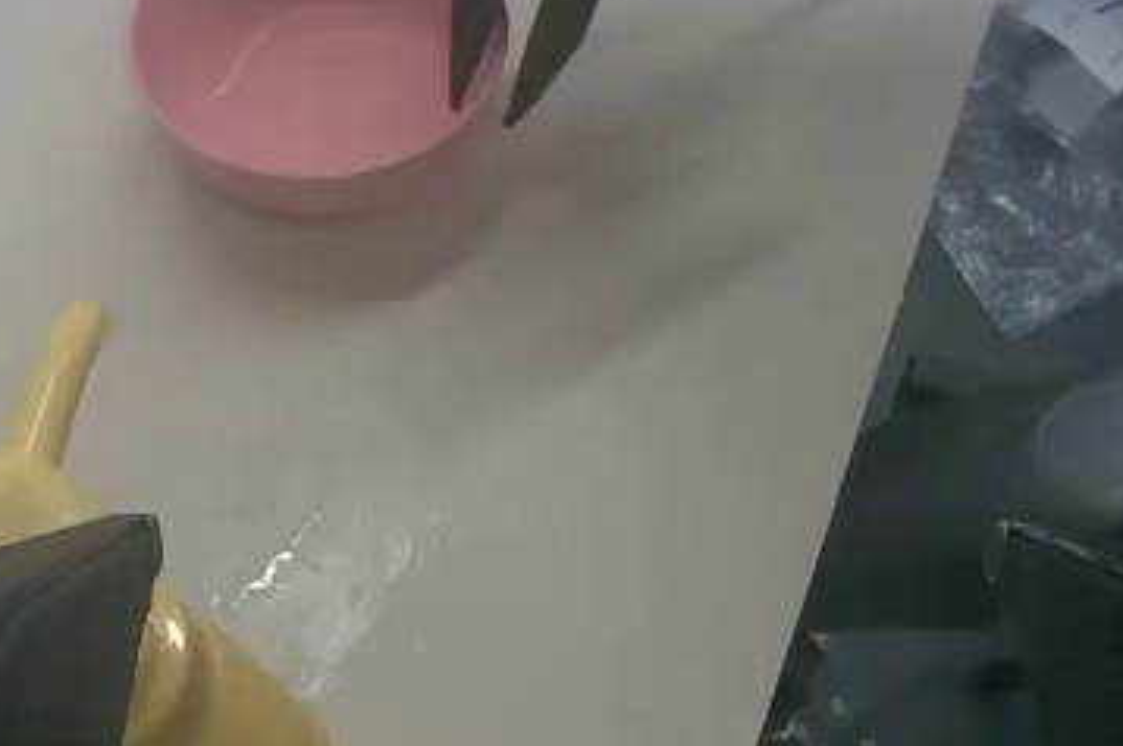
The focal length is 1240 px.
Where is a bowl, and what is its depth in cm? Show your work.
Pixel: (296, 29)
Opposite edges: (133, 57), (503, 57)
Apparent size = 503 − 133 = 370 px
Actual size ≈ 12.7 cm
Distance = focal length × actual size ÷ apparent size = 1240 × 12.7 ÷ 370 = 42.6 cm
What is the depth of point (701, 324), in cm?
41.0
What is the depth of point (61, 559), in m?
0.09
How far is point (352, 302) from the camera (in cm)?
41.5
